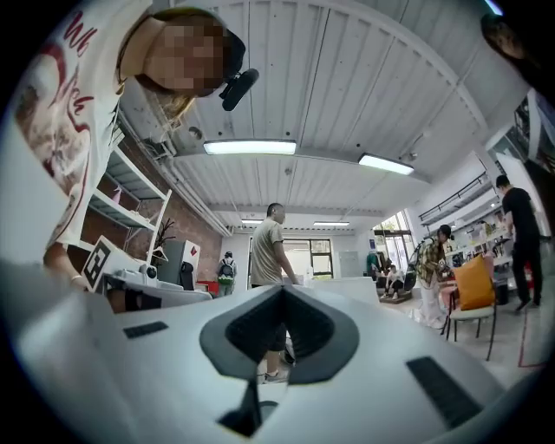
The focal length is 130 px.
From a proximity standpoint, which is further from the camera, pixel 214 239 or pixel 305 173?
pixel 214 239

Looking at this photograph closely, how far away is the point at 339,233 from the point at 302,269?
2236mm

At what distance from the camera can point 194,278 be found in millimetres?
2168

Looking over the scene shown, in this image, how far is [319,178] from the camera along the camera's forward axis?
267.1cm

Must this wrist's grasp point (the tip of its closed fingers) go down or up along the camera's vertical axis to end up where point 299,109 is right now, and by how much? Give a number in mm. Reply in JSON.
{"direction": "up", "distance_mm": 1528}

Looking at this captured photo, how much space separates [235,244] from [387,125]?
5601 millimetres

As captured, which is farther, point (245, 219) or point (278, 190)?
point (245, 219)

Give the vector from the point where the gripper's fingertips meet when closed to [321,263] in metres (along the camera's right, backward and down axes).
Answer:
(1.612, -4.963, 1.645)

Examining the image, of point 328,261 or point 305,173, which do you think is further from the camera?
point 328,261

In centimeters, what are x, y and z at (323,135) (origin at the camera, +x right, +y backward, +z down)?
(63.3, -175.4, -131.7)

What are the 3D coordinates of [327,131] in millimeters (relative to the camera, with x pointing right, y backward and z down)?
(683, -1682, -1352)

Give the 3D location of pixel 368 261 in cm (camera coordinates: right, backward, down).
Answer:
(388.0, -507.9, 178.3)

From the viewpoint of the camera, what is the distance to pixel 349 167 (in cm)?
233.5

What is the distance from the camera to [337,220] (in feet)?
14.734

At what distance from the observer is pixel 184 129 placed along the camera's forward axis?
5.009 feet

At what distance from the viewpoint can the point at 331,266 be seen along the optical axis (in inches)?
198.56

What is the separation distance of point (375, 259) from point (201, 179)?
6.890 m

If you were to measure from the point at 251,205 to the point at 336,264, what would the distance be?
4.014 m

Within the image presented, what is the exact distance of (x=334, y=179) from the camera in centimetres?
266.9

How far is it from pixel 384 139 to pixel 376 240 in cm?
527.6

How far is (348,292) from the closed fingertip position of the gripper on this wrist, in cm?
21.3

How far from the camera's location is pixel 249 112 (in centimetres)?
143.4

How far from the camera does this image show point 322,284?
11.20 inches

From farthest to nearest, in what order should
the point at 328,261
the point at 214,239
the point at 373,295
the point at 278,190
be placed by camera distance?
the point at 328,261 → the point at 214,239 → the point at 278,190 → the point at 373,295

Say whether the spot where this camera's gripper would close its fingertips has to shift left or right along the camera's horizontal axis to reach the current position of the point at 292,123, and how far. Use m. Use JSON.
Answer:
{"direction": "right", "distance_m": 0.162}

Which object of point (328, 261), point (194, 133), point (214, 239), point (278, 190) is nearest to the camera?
point (194, 133)

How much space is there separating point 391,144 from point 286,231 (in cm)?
442.6
